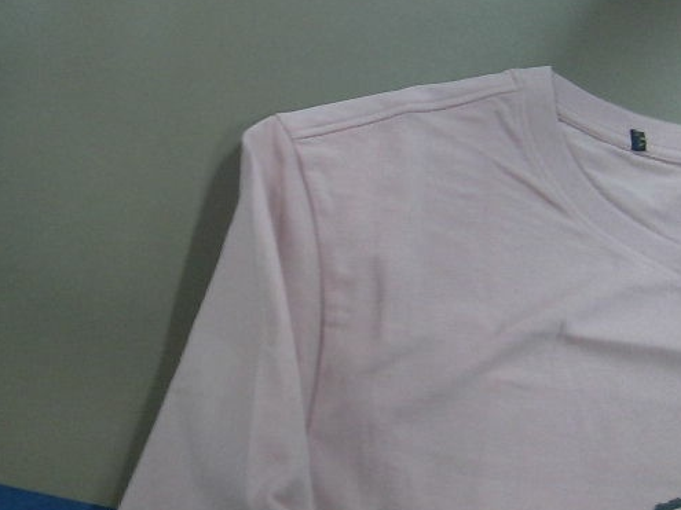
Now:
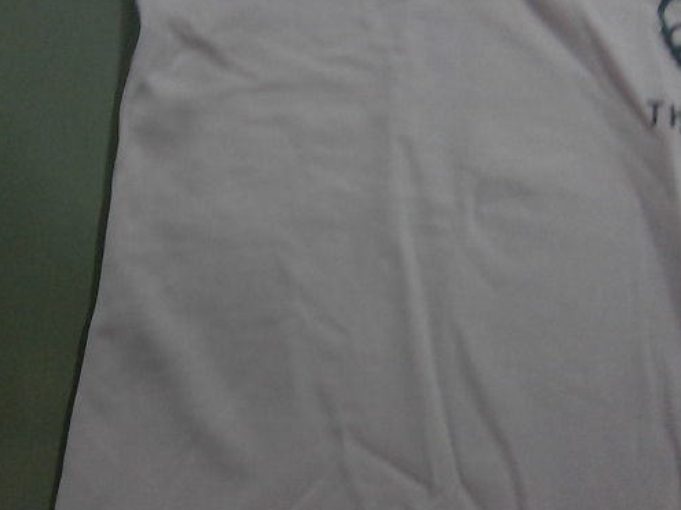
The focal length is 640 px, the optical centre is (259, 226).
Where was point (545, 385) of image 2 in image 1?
out of view
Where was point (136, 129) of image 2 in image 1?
out of view
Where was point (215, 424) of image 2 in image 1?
out of view
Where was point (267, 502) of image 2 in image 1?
out of view
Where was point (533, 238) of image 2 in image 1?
out of view
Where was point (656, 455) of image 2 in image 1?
out of view
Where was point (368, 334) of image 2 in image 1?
out of view
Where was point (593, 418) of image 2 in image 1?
out of view
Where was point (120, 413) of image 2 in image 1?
out of view
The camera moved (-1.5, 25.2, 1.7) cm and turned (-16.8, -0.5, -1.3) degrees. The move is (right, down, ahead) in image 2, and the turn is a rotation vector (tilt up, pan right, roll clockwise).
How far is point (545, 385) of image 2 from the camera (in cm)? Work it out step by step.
In image 1: out of view, so can't triangulate
Depth by eye: about 23.4 cm
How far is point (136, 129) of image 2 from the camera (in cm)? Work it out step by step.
In image 1: out of view, so can't triangulate
Depth by eye: about 22.3 cm
